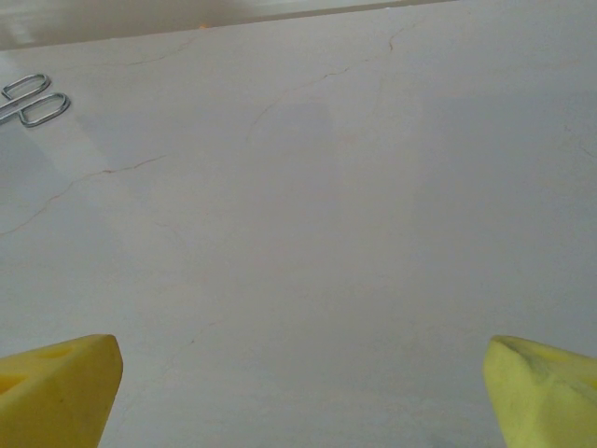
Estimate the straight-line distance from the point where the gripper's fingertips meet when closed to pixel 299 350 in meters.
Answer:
0.074

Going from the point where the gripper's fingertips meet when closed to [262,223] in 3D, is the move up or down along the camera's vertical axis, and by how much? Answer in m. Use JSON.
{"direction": "up", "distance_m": 0.034}

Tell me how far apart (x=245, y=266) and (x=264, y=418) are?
2.97 inches

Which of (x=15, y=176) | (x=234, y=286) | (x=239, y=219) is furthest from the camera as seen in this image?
(x=15, y=176)

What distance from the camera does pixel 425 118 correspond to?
0.246 meters

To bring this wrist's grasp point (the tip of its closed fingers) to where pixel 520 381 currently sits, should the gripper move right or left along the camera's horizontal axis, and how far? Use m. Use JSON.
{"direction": "right", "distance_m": 0.048}

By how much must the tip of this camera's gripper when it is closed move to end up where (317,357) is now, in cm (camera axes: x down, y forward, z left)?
(2.5, 6.6, -0.8)

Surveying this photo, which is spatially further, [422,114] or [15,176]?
[15,176]

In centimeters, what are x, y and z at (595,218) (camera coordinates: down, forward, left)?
(-0.3, 17.8, -14.7)

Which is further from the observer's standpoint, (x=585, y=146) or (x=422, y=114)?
(x=422, y=114)

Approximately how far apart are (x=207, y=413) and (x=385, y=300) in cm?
9.3

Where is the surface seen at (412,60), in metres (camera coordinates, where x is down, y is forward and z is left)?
(-0.131, 0.292, -0.093)

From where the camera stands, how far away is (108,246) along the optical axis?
223 mm

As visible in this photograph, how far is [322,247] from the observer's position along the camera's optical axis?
0.196m

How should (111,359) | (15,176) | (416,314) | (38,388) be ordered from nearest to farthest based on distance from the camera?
(38,388) → (111,359) → (416,314) → (15,176)

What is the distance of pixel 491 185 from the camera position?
20.2 cm

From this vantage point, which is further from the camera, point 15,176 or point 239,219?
point 15,176

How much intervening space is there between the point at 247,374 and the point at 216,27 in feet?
1.225

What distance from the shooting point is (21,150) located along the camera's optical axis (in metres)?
0.310

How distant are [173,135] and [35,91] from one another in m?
0.207

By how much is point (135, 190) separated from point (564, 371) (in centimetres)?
24.8

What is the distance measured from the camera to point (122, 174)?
265 millimetres

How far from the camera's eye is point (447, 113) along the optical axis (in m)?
0.245

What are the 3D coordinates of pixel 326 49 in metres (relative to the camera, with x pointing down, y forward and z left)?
(-0.155, 0.325, -0.027)

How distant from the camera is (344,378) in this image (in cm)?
15.3

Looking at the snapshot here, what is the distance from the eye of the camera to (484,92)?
252mm

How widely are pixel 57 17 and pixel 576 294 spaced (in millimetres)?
591
